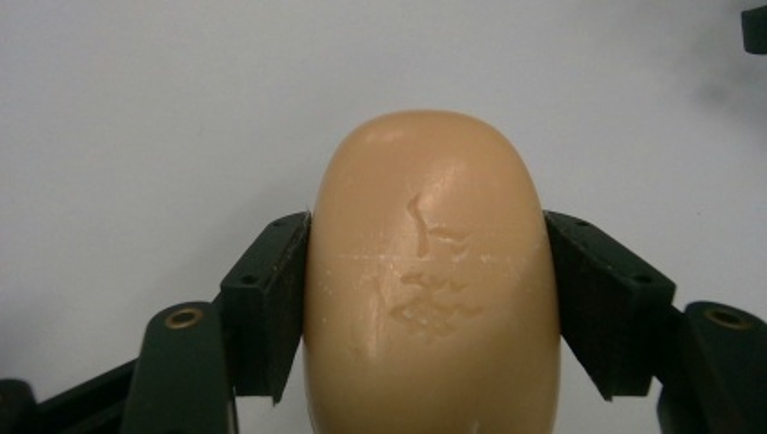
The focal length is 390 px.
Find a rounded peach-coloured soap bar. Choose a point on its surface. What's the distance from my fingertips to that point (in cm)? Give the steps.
Where the fingertips would meet: at (417, 243), depth ≈ 11.4 cm
Rounded peach-coloured soap bar: at (433, 322), depth ≈ 7.5 cm
Ahead = object depth − fingertip depth = 7.5 − 11.4 = -3.9 cm
Right of the fingertips ≈ 0.0 cm
Down from the fingertips ≈ 1.3 cm
Straight-line distance = √(ahead² + right² + down²) = √((-3.9)² + 0.0² + 1.3²) = 4.1 cm
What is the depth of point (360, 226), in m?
0.084
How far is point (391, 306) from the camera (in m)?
0.076
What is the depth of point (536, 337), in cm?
7.9
